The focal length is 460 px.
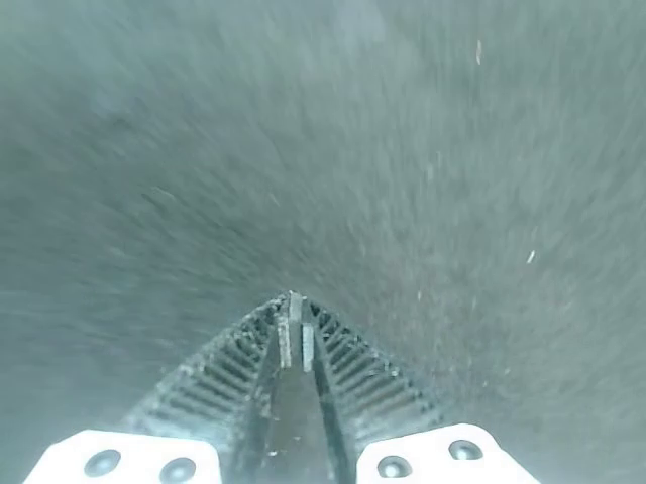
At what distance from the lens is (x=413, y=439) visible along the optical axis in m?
0.08

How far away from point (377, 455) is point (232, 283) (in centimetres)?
7.9

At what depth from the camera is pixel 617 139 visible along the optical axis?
139 mm

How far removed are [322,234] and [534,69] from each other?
3.11 inches

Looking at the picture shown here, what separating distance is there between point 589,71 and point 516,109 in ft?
0.08

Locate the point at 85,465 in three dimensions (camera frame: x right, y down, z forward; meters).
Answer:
(-0.036, 0.035, 0.070)

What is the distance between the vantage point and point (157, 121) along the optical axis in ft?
0.44

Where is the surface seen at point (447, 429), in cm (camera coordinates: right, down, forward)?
(2.2, 3.3, 8.0)

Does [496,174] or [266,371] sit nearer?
[266,371]

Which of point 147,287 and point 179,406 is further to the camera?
point 147,287

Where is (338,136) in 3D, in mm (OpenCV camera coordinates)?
(6, -29, 136)

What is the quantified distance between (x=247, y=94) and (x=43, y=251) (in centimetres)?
7.7

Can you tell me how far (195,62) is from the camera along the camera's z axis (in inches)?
5.20

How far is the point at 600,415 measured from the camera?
5.95 inches

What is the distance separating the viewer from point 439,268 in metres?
0.14

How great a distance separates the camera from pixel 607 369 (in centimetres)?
14.9

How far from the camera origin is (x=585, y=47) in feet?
0.44

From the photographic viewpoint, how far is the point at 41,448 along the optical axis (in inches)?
5.78

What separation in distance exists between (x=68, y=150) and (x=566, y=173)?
0.15m

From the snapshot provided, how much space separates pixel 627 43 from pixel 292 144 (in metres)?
0.10
